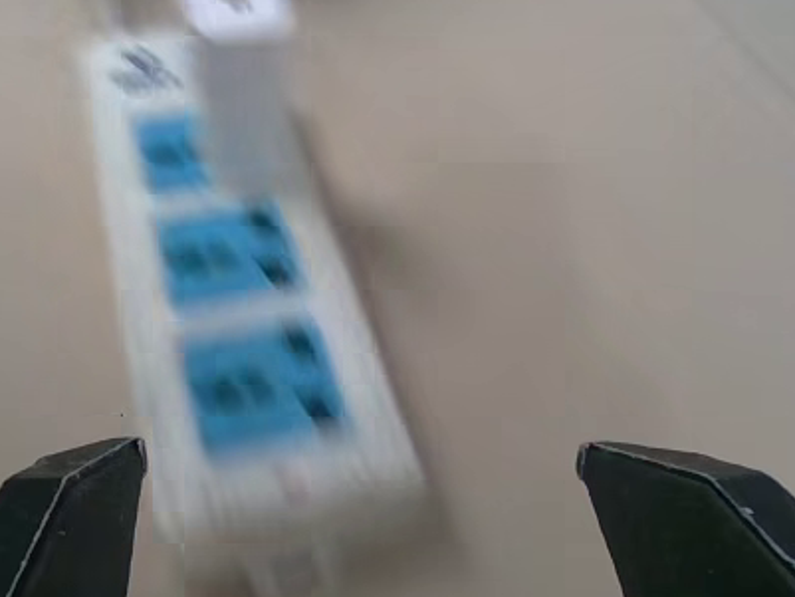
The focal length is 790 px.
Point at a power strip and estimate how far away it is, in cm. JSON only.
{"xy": [282, 463], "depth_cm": 16.8}
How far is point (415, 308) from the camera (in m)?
0.231
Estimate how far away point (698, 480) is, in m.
0.078
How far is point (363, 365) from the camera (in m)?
0.186
